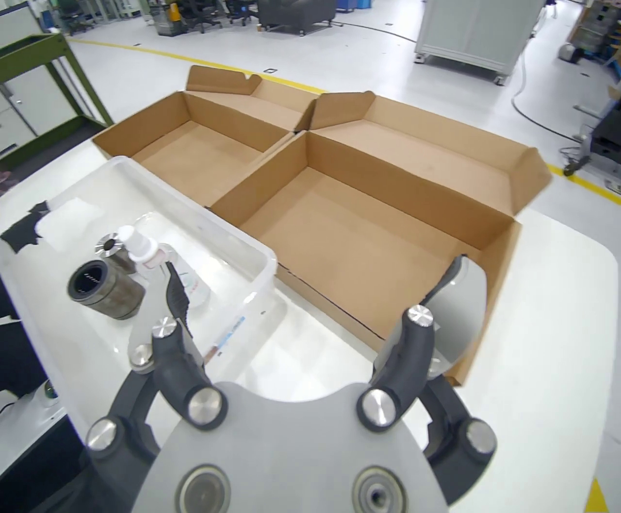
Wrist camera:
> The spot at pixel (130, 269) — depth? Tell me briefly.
Roughly 31.5 centimetres.
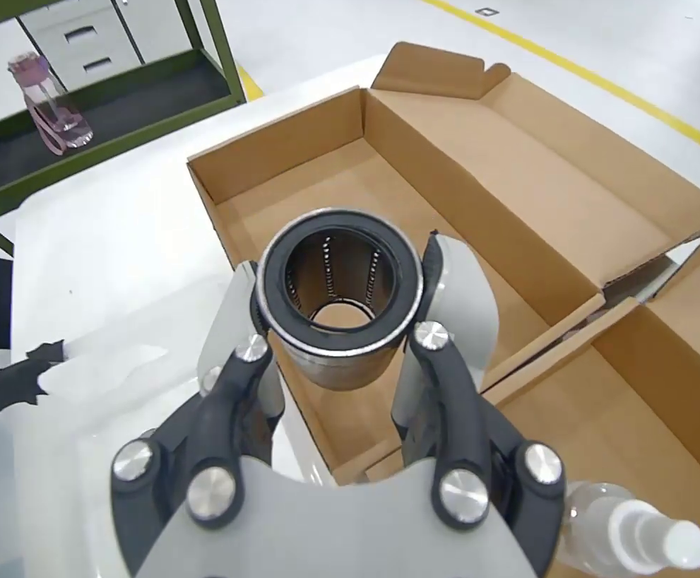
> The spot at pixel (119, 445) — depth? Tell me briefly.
Roughly 27.3 centimetres.
